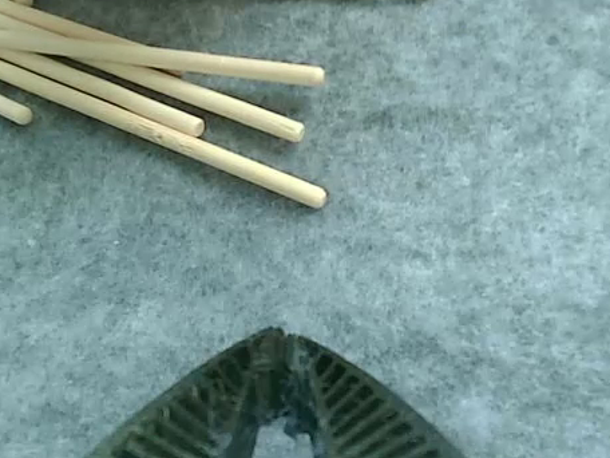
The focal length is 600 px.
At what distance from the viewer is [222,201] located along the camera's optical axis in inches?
6.57

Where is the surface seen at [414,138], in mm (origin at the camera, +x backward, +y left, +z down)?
(-164, -30, -25)

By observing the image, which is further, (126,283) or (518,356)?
(126,283)

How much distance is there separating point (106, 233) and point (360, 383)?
9.3cm

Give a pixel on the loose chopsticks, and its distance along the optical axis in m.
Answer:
[149, 63], 0.179 m

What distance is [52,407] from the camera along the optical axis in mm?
155

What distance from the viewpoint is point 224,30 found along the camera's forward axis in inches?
7.27

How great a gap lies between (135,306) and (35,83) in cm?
7.6

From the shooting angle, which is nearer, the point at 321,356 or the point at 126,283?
the point at 321,356

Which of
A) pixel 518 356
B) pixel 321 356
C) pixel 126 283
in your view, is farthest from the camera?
pixel 126 283

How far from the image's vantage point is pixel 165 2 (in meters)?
0.192

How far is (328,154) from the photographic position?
16.6cm

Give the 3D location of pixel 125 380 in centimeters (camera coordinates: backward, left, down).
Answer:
(-15.4, 4.5, 3.8)

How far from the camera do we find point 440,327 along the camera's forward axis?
0.481 feet

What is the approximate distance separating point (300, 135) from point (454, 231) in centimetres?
4.9

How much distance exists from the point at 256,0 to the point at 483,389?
0.426 ft

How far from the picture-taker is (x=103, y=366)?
0.156 metres

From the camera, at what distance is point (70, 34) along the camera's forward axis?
0.188m
